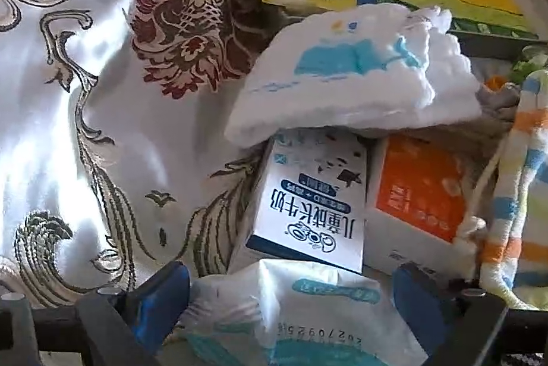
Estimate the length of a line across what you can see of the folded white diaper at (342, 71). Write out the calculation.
True size ~ 12.0 cm
Opposite edges: (244, 83), (466, 58)
Size in pixels = sqrt((466 - 244)**2 + (83 - 58)**2) = 223 px
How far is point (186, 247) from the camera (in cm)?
20.2
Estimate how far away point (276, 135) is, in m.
0.226
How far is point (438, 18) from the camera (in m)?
0.257
